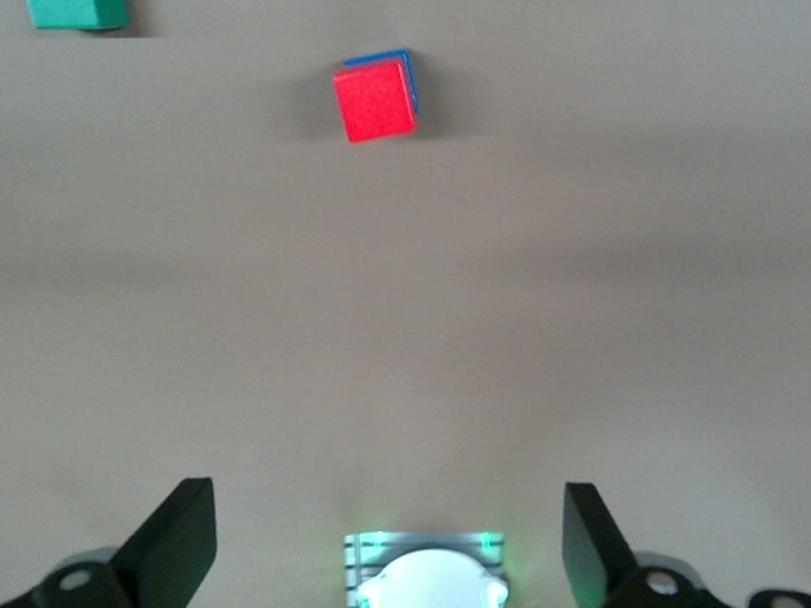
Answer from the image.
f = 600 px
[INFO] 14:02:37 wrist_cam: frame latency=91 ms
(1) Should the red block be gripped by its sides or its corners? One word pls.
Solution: Sides
(2) Does a 2 cm opening suffice to grasp the red block near column 374, row 100 across its width? True or false?
Solution: False.
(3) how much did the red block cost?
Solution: I can't tell the price of the red block from a photo.
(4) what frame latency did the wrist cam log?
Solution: The wrist cam logged a frame latency of 91 ms.
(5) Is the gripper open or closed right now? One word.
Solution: Open
